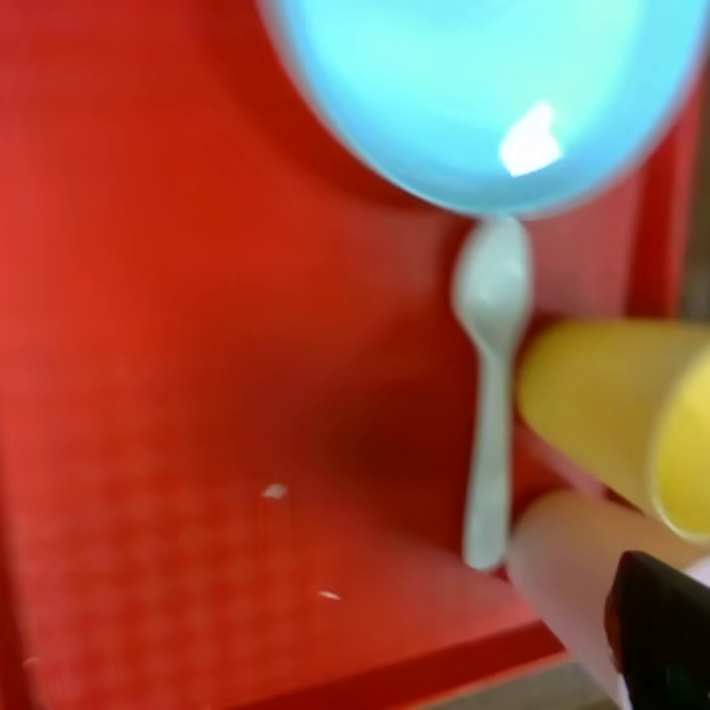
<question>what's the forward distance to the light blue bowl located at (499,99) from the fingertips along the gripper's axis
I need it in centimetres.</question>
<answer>19.7 centimetres along the approach axis.</answer>
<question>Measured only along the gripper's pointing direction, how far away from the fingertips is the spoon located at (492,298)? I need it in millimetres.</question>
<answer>I'd say 173 millimetres.</answer>
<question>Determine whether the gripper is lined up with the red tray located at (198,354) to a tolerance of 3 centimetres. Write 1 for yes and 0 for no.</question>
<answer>0</answer>
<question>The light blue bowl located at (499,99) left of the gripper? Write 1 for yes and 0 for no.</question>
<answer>0</answer>
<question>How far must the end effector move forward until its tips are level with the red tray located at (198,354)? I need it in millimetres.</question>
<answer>140 millimetres from the fingertips.</answer>
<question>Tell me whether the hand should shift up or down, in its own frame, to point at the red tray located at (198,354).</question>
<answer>Move the gripper down.</answer>
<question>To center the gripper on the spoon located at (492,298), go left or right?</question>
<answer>Right.</answer>
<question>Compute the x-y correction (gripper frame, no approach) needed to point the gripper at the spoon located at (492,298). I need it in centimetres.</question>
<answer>Go 7.6 centimetres to the right and 2.1 centimetres down.</answer>
